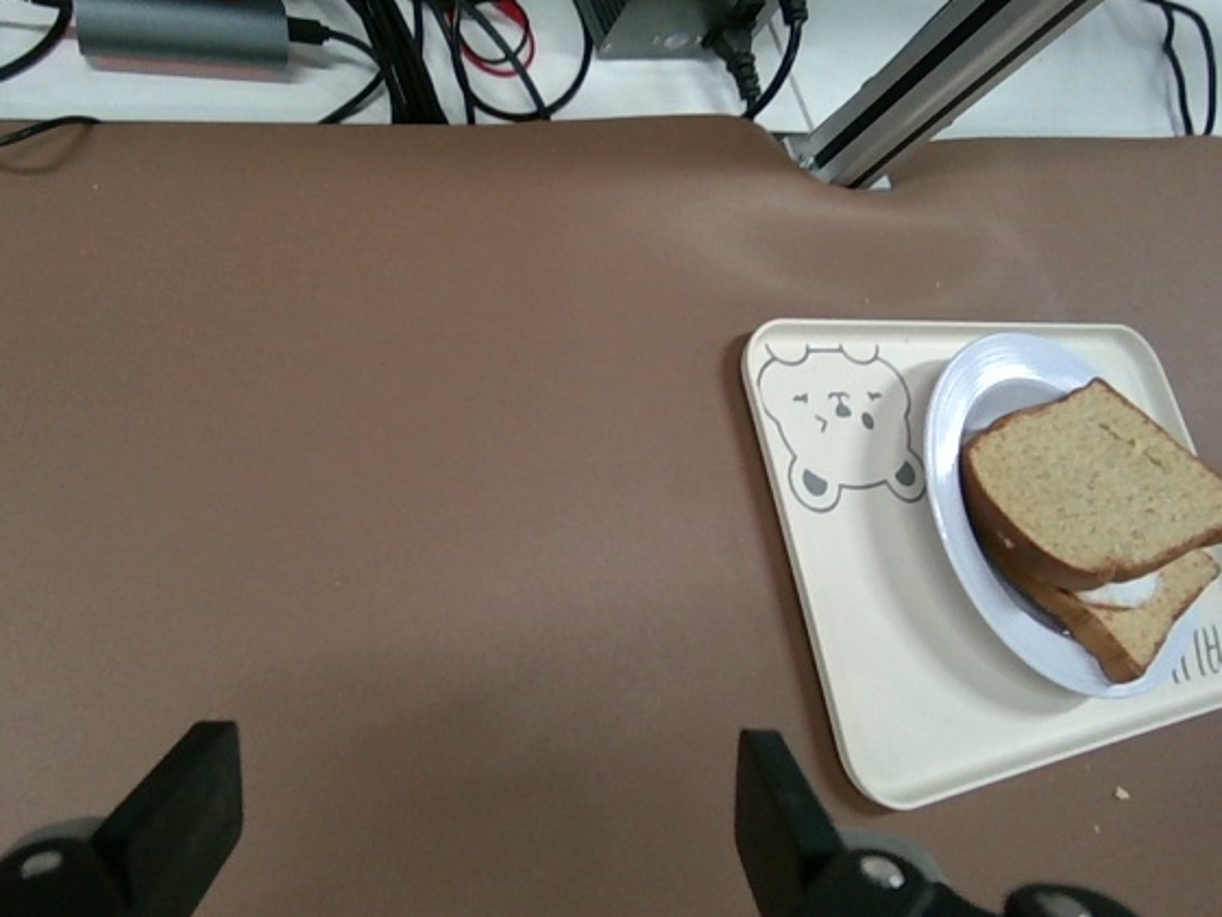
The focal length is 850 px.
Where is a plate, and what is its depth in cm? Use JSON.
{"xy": [1000, 375], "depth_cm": 49.2}
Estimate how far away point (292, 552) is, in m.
0.352
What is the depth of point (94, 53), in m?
0.388
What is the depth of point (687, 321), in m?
0.496
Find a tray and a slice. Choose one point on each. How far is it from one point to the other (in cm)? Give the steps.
Tray: pixel (937, 713), depth ≈ 46.0 cm
Slice: pixel (1083, 495), depth ≈ 45.3 cm
Difference in the image plane ≈ 14.2 cm
Depth difference = 46.0 - 45.3 = 0.7 cm
Total distance = √(difference in the image plane² + depth difference²) = √(14.2² + 0.7²) = 14.2 cm
